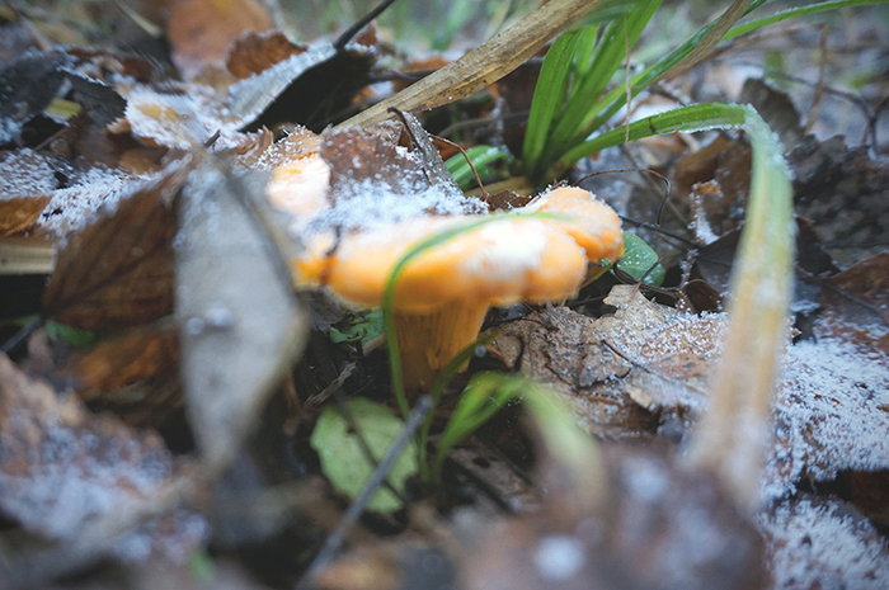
[request] From this vantage point, how far off is the decaying leaf at (229, 314), in mm? Reply in plain English.
[reply] Roughly 75mm.
[request] What's the grasp width for the green grass blade at (751, 324), in mm? Reply in plain English.
[reply] About 7mm, judging by the image.
[request] width check, the decaying leaf at (229, 314) vs 30mm: is it wider
Reply YES or NO.
[reply] NO.
[request] What would you say the width of the green leaf at (352, 453) is, in mm? Reply in plain English.
[reply] About 15mm across.
[request] i need the depth for the green grass blade at (751, 324)
I need it in mm. Reply in plain English.
[reply] Roughly 74mm.
[request] In this picture, how far from the camera is the mushroom, in mm? Reply in plain English.
[reply] 80mm.
